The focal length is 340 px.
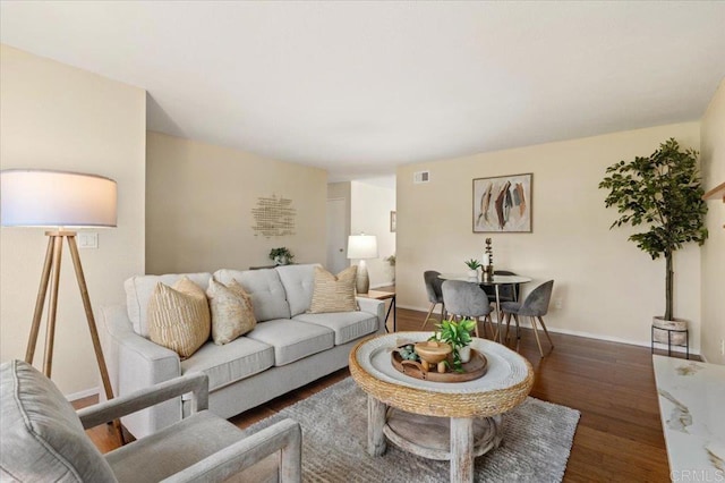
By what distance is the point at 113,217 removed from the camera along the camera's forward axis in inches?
81.0

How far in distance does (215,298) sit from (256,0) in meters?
1.78

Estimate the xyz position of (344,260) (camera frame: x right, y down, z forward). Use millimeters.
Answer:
(-387, 412, 7543)

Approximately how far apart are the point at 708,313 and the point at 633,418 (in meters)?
1.71

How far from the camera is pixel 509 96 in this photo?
113 inches

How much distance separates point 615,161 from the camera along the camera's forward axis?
3861 mm

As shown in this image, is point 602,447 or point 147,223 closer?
point 602,447

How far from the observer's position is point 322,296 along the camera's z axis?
10.2ft

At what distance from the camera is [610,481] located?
1.64 meters

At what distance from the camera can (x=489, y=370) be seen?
1796 mm

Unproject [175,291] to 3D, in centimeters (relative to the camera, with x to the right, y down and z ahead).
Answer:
(-114, 31, 208)

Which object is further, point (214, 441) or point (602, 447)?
point (602, 447)

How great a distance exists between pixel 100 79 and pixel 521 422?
3804 mm

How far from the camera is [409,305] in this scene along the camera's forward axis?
18.3ft

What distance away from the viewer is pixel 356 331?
2908 mm

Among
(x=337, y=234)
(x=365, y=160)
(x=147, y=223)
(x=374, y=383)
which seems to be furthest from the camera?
(x=337, y=234)

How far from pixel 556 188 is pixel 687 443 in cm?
384

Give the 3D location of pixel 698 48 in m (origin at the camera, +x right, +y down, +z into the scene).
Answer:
(2.11, -1.21, 2.14)

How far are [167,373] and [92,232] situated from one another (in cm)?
144

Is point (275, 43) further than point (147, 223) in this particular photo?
No

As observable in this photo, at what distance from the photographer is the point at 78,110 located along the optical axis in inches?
98.0

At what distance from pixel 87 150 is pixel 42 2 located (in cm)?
99

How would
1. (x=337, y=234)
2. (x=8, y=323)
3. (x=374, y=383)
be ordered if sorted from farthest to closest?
(x=337, y=234) → (x=8, y=323) → (x=374, y=383)
